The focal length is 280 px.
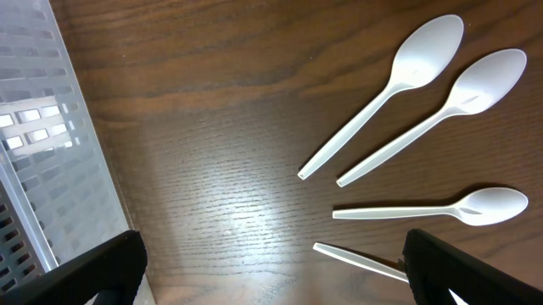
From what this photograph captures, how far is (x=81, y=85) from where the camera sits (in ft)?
0.748

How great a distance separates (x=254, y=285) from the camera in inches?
11.11

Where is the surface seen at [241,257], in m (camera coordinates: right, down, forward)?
(-0.027, 0.106, 0.273)

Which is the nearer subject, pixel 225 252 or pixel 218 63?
pixel 218 63

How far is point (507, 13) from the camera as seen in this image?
0.194 meters

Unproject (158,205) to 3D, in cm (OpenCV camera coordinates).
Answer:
(-10.5, 5.1, 26.0)

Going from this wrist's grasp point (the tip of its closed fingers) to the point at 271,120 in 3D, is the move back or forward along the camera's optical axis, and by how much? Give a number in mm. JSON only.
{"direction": "forward", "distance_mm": 134}

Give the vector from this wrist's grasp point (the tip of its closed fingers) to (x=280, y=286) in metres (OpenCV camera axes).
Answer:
(0.012, 0.104, 0.186)

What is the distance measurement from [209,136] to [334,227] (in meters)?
0.141

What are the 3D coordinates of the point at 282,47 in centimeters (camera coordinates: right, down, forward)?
(1.0, -8.0, 21.0)

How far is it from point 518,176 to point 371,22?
0.180 meters

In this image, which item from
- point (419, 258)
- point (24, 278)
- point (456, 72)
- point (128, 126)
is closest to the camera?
point (419, 258)

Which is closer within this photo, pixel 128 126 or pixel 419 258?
pixel 419 258

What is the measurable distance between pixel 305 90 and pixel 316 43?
0.036 meters

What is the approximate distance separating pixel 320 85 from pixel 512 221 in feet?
0.694

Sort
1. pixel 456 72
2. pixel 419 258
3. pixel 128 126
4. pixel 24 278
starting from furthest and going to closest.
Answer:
1. pixel 24 278
2. pixel 128 126
3. pixel 456 72
4. pixel 419 258

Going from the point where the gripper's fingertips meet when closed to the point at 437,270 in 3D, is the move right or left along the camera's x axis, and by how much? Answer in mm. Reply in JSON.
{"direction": "right", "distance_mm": 48}

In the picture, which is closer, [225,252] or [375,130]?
[375,130]

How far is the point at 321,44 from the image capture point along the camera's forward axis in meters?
0.208

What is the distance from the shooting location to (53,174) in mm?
188

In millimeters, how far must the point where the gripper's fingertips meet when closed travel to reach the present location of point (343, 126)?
155

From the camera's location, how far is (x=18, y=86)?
17.3cm

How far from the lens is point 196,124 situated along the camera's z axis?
0.766 ft

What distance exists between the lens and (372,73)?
0.212 metres

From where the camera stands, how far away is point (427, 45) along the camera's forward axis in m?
0.201

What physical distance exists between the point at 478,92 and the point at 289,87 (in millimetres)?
143

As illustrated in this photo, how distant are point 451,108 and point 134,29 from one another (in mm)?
255
